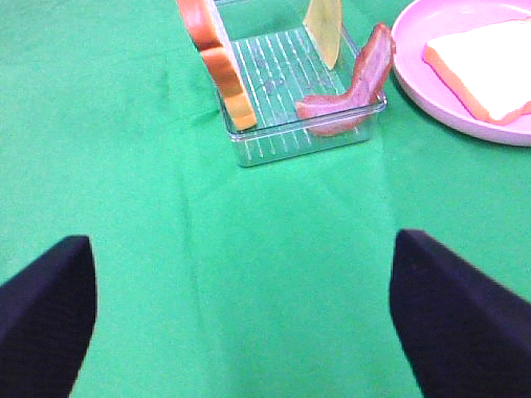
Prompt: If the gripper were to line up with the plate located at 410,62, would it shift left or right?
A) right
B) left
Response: A)

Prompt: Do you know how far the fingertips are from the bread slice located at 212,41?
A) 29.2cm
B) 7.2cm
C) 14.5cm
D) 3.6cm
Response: A)

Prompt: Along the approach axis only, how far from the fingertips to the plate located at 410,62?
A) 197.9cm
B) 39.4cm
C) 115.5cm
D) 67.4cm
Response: B)

